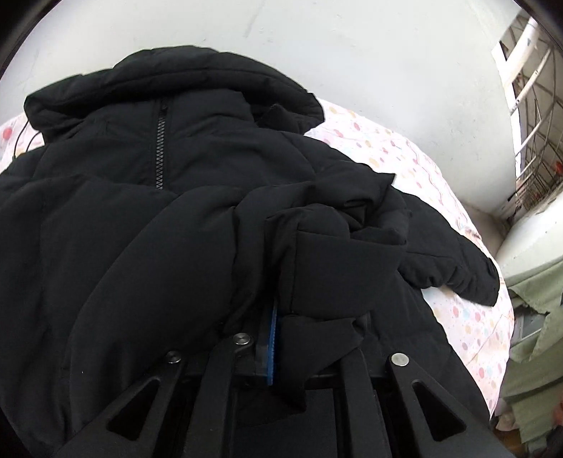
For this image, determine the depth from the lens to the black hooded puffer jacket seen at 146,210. Roughly 102 millimetres.
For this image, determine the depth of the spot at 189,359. Roughly 66 millimetres.
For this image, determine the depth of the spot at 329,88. Roughly 488 millimetres.
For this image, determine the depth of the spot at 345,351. Roughly 67 millimetres.
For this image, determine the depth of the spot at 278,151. Roughly 201 millimetres.
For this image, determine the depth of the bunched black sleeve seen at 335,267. Roughly 79 millimetres.
